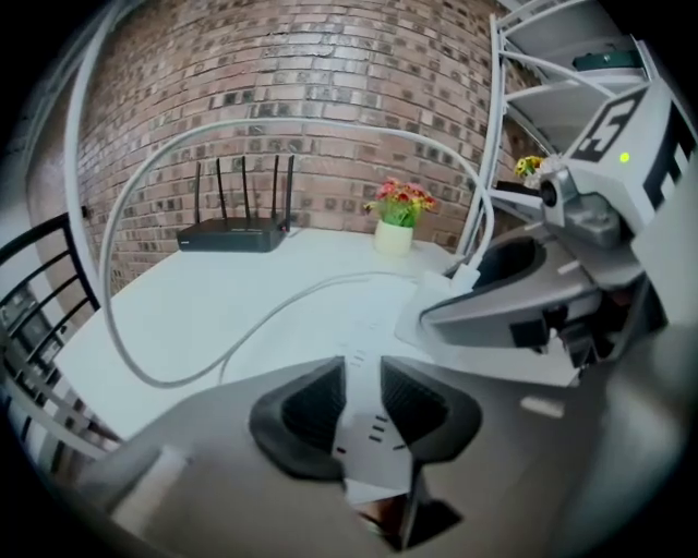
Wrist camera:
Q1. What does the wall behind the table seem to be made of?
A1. Brick

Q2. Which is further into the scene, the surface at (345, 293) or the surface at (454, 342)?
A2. the surface at (345, 293)

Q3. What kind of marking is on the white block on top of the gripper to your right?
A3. It has bold black-and-white blocky patterns, like a printed visual marker.

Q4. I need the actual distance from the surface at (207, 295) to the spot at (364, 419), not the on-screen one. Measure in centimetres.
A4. 24.4cm

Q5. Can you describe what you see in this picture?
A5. A fisheye view shows gripper jaws over a white table with a black router, a small pot of colourful flowers and a looping white cable, while another gripper is at the white plug on the right.

